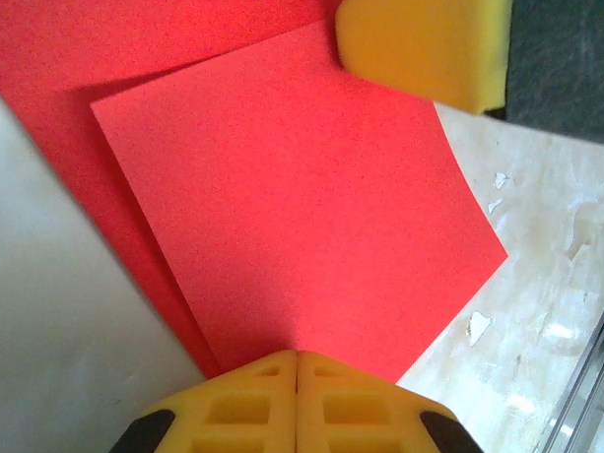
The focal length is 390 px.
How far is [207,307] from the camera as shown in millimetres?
80

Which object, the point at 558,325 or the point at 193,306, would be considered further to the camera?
the point at 558,325

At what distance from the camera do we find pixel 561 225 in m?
0.194

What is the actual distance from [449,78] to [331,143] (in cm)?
3.2

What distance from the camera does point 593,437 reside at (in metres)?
0.259

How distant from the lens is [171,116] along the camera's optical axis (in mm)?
72

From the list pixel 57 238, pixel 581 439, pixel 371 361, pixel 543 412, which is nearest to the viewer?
pixel 57 238

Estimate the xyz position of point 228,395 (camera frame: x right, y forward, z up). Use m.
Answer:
(-0.014, 0.070, -0.031)

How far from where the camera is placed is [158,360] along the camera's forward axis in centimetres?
7.5

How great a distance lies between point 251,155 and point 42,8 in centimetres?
4.2

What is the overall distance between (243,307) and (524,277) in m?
0.143

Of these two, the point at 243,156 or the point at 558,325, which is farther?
the point at 558,325

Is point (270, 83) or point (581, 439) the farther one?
point (581, 439)

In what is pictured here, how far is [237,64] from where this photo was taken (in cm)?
7.9

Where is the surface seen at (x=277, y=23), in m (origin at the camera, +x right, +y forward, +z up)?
(-0.005, 0.084, 0.044)

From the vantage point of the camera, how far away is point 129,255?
70mm

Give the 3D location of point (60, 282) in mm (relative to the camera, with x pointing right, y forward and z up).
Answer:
(-40, 63, -9)

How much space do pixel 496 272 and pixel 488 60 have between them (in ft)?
0.360

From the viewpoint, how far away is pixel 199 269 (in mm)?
78

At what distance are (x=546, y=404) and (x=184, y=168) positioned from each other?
22.6cm

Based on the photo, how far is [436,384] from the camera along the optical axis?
0.451 feet

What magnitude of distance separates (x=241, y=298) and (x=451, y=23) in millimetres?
67

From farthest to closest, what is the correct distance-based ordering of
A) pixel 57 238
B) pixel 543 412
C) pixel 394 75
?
pixel 543 412 > pixel 394 75 > pixel 57 238
